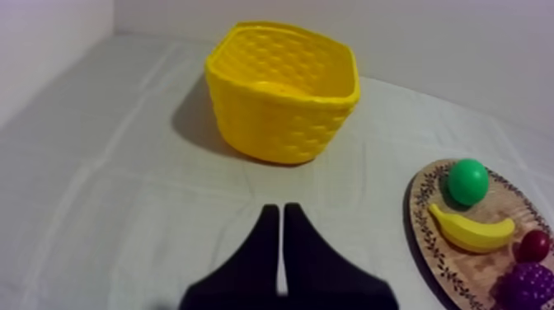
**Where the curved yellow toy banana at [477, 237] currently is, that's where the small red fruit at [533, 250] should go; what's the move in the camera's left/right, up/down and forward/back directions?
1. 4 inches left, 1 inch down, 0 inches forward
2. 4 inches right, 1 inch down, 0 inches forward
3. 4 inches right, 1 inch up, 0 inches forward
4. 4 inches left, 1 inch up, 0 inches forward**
4

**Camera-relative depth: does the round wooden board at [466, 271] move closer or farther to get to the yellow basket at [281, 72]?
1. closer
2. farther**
2

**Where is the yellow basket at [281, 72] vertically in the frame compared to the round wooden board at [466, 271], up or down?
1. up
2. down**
1

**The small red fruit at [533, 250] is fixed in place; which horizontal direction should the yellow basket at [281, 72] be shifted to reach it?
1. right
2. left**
1

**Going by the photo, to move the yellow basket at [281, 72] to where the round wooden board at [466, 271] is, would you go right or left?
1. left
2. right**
2

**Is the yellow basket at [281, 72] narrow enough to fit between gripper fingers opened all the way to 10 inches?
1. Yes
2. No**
1

